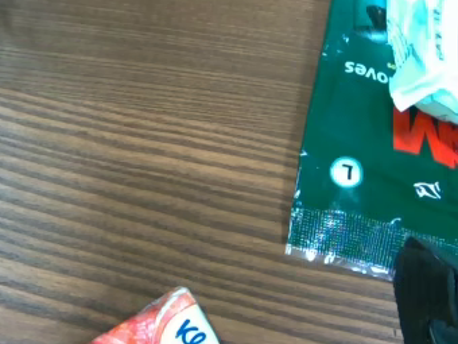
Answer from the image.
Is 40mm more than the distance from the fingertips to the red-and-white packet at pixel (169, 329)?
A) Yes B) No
B

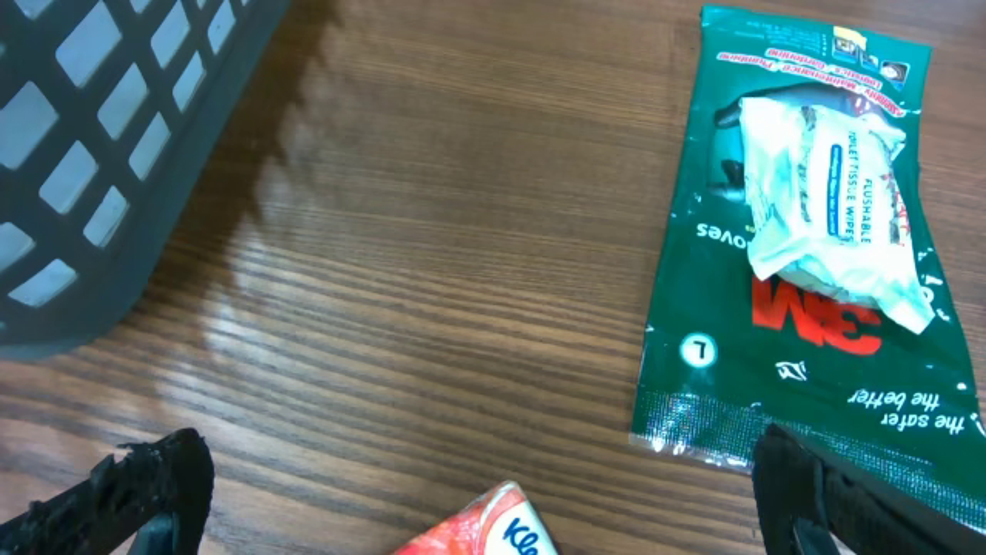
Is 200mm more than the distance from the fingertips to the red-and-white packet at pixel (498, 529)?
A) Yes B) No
A

